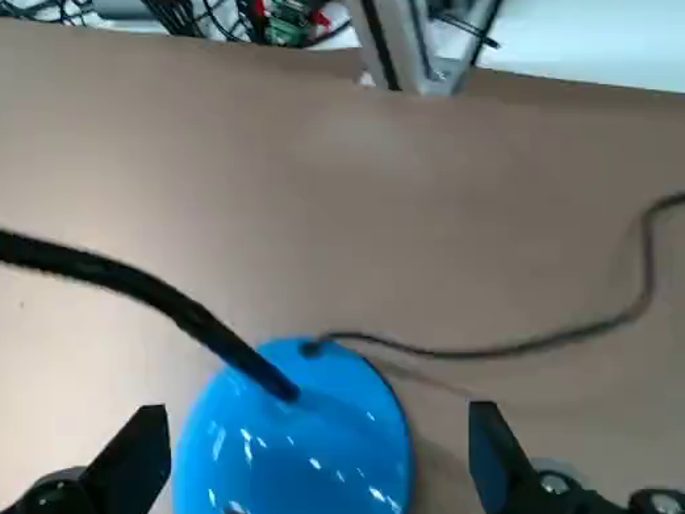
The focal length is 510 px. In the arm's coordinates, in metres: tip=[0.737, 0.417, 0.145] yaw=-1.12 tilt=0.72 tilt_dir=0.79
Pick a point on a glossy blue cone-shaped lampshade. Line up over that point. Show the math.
Glossy blue cone-shaped lampshade: at (313, 468)
Going straight down, the gripper lands at: (405, 458)
Offset right in the picture ≈ -0.047 m
Offset up in the picture ≈ -0.003 m
Picture right, in the arm's axes = (cos(yaw), sin(yaw)) = (cos(-1.12), sin(-1.12)) = (0.436, -0.900)
Picture up, in the arm's axes = (-sin(yaw), cos(yaw)) = (0.900, 0.436)
Move = offset right × picture right + offset up × picture up = -0.047 × (0.436, -0.900) + (-0.003) × (0.900, 0.436) = (-0.023, 0.041) m
New position = tip + move = (0.737, 0.417) + (-0.023, 0.041) = (0.714, 0.458) m
Length of the move = √((-0.023)² + 0.041²) = 0.047 m
Lined up before moving (within 0.02 m)? 0.047 ≥ 0.02, so no
